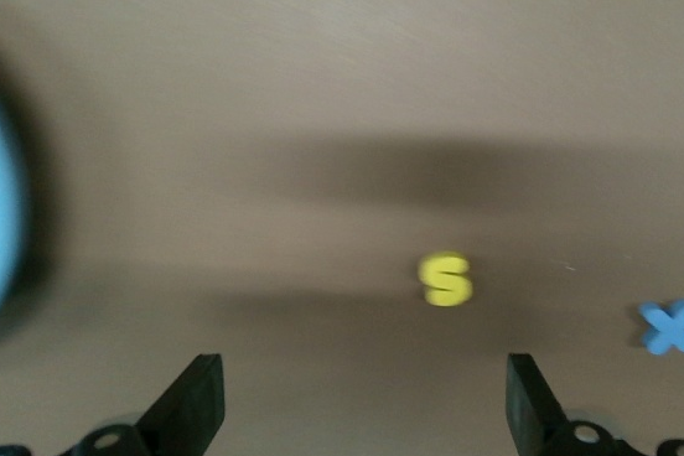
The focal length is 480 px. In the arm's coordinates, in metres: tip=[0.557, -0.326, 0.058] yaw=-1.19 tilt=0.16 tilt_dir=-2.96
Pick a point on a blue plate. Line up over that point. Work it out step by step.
Blue plate: pixel (11, 176)
Spot straight below the gripper: (379, 277)
Offset right in the picture ≈ -0.154 m
Offset up in the picture ≈ 0.055 m
Picture right, in the arm's axes = (cos(yaw), sin(yaw)) = (cos(-1.19), sin(-1.19)) = (0.372, -0.928)
Picture up, in the arm's axes = (-sin(yaw), cos(yaw)) = (0.928, 0.372)
Move = offset right × picture right + offset up × picture up = -0.154 × (0.372, -0.928) + 0.055 × (0.928, 0.372) = (-0.006, 0.163) m
Goal = tip + move = (0.557, -0.326) + (-0.006, 0.163) = (0.551, -0.163) m
Length of the move = √((-0.006)² + 0.163²) = 0.163 m
Lined up before the move (within 0.02 m)? 0.163 ≥ 0.02, so no
